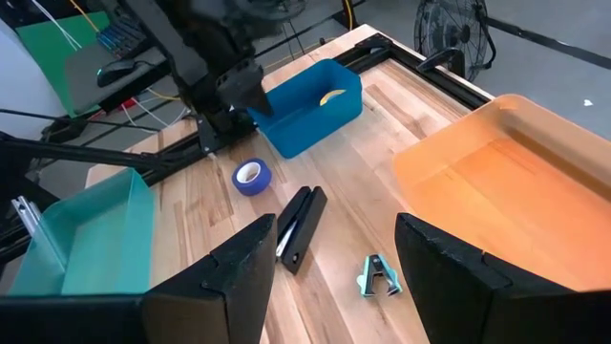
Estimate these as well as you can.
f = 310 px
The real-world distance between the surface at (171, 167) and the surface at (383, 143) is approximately 0.41 meters.
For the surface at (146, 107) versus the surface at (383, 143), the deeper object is the surface at (146, 107).
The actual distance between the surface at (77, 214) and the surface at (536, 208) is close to 0.75 meters.
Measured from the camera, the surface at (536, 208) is 0.35 meters away.
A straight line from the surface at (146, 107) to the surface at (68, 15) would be 1.09 meters long.
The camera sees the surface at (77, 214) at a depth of 0.59 meters.
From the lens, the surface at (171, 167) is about 0.61 meters away.
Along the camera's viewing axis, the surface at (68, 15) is 2.71 meters out.
